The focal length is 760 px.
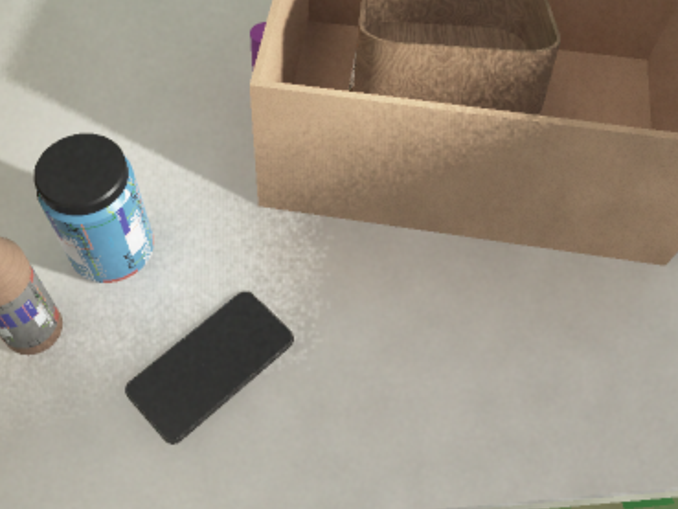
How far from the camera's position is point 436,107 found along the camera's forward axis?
58.9cm

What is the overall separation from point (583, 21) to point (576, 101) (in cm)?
8.3

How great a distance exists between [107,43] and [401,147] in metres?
0.401

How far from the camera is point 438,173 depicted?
0.657 metres

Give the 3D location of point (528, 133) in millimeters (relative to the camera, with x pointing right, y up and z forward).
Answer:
(143, 92, 599)

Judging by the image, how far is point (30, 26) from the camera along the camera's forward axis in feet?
2.781

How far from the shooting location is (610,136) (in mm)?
591

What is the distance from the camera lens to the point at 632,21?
81.3 centimetres

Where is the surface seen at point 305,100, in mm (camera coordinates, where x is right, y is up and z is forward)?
(-27, 121, 599)

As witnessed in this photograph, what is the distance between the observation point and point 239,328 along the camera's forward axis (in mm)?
665

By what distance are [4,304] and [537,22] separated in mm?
519

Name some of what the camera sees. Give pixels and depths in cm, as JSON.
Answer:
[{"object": "bin", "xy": [456, 19], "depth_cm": 77.8}, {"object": "phone", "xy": [208, 366], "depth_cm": 64.5}, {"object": "bottle", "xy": [2, 287], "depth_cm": 55.3}, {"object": "jar", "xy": [94, 206], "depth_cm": 58.6}]

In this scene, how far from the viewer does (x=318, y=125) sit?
0.624 metres

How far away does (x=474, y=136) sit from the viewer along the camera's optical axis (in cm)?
61.1
